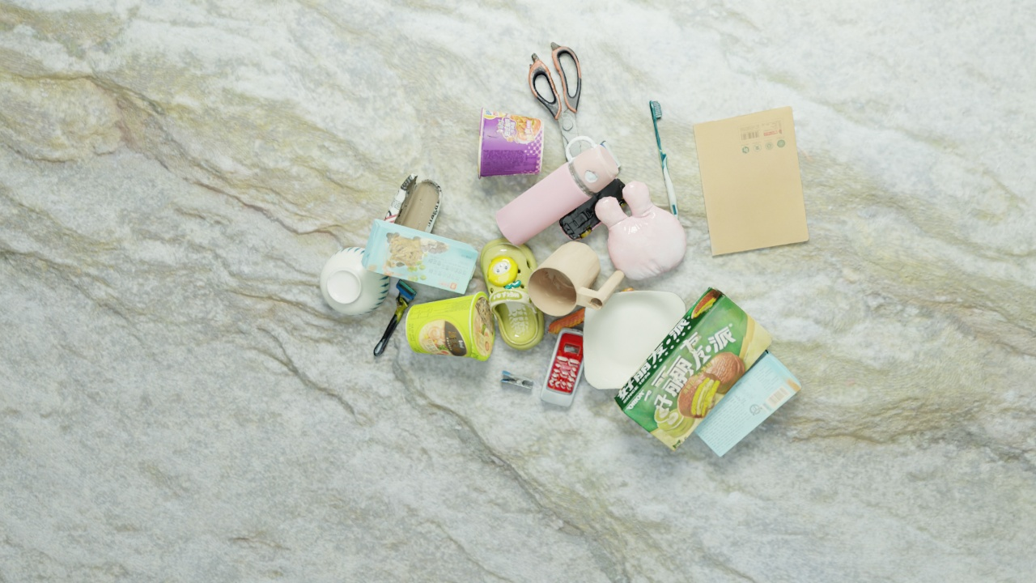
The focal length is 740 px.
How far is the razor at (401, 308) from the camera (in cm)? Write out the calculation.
Opposite edges: (404, 280), (377, 357)
Real size across the view ≈ 13.8 cm
Size in the image = √((404 - 377)² + (357 - 280)²) = 82 px
Depth = focal length · real size / size in the image = 740 · 13.8 / 82 = 124.5 cm
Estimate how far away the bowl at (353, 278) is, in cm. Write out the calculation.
Opposite edges: (319, 281), (390, 281)
Real size across the view ≈ 11.8 cm
Size in the image = 390 - 319 = 71 px
Depth = focal length · real size / size in the image = 740 · 11.8 / 71 = 123.0 cm
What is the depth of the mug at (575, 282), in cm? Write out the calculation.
Opposite edges: (592, 249), (543, 313)
Real size across the view ≈ 12.4 cm
Size in the image = √((592 - 543)² + (313 - 249)²) = 81 px
Depth = focal length · real size / size in the image = 740 · 12.4 / 81 = 113.3 cm
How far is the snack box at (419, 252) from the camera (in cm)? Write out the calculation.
Opposite edges: (366, 242), (473, 271)
Real size across the view ≈ 17.7 cm
Size in the image = √((473 - 366)² + (271 - 242)²) = 111 px
Depth = focal length · real size / size in the image = 740 · 17.7 / 111 = 118.0 cm
